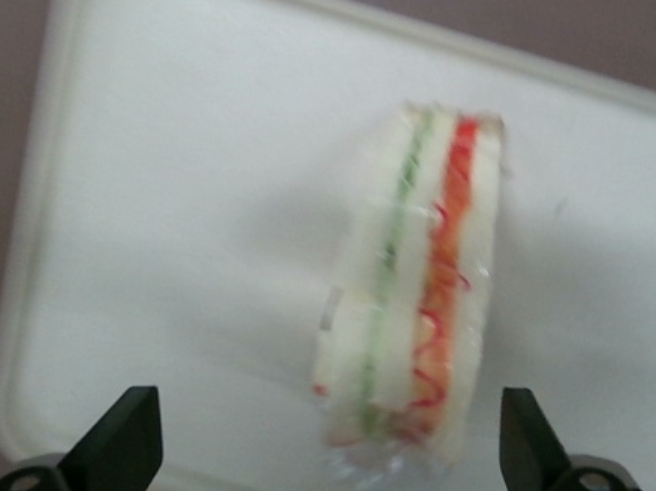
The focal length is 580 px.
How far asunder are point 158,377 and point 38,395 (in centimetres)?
6.5

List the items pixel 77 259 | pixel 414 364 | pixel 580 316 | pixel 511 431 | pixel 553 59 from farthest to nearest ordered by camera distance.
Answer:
pixel 77 259 > pixel 580 316 > pixel 553 59 > pixel 414 364 > pixel 511 431

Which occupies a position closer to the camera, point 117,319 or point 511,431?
point 511,431

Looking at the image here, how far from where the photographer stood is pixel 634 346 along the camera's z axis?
27.0 centimetres

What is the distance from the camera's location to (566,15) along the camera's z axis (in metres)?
0.241

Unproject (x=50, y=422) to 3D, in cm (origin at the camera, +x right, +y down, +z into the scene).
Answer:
(-14.4, 9.2, 32.1)

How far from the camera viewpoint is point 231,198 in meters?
0.280

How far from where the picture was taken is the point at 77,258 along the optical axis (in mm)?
298

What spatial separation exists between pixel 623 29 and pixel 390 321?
164mm

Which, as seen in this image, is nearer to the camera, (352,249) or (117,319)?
(352,249)

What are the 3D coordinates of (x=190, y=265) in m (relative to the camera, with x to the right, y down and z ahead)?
(-0.066, 0.009, 0.291)

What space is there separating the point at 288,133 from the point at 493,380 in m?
0.156

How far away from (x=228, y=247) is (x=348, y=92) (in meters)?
0.094

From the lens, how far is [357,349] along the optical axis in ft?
0.720

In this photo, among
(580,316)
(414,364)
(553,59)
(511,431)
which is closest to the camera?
(511,431)

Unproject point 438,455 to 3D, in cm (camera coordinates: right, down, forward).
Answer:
(4.3, 8.1, 22.7)

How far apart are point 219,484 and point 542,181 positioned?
22.7cm

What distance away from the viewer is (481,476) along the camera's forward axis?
29.7 centimetres

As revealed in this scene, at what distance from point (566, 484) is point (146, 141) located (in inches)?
9.31

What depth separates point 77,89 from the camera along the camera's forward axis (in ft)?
0.912

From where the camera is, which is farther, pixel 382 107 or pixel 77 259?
pixel 77 259

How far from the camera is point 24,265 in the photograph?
30.5 centimetres

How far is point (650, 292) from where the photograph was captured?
0.863ft
